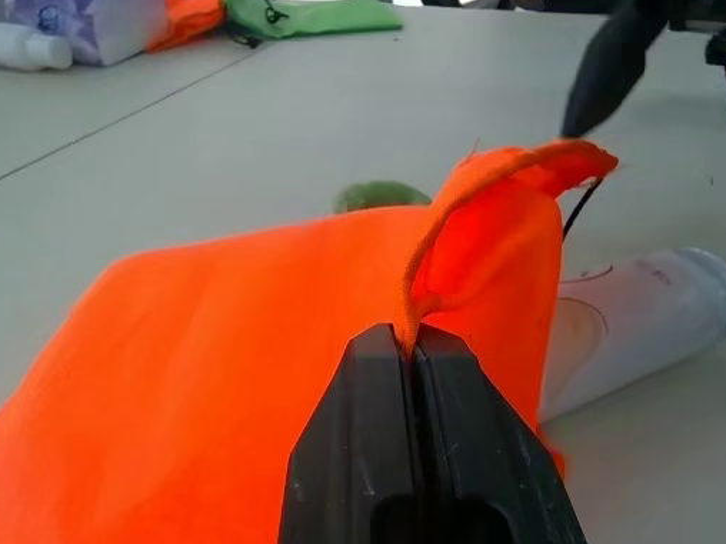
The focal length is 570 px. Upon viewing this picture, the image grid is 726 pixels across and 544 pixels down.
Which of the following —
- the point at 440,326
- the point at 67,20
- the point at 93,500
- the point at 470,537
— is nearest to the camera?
the point at 470,537

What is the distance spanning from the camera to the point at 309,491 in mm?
63

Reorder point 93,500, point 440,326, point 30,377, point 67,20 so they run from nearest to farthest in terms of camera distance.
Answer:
point 440,326, point 93,500, point 30,377, point 67,20

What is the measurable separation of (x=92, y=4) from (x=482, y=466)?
1.854ft

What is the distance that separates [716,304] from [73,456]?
0.20 m

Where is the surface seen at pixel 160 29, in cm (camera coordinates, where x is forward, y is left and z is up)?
(56.3, 20.2, 24.2)

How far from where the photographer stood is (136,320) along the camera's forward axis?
185mm

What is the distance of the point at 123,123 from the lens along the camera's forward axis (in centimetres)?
39.7

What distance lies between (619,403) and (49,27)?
0.57 meters

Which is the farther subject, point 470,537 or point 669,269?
point 669,269

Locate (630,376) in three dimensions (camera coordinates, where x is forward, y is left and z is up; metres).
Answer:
(0.181, -0.086, -0.034)

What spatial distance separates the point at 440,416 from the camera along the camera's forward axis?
0.07 metres

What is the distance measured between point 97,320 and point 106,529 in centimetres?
8.1

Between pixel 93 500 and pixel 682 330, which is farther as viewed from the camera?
pixel 682 330

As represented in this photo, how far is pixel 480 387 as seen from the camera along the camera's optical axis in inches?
2.85

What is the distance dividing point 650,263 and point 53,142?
363 mm

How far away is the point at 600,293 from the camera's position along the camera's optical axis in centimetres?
18.2

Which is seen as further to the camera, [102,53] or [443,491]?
[102,53]

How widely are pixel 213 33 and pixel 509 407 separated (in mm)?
642

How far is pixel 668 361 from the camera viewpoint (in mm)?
186

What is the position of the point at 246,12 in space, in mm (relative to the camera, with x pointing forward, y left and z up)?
(578, 118, 264)

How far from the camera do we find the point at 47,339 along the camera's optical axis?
0.20 m

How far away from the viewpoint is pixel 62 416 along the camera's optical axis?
158 mm
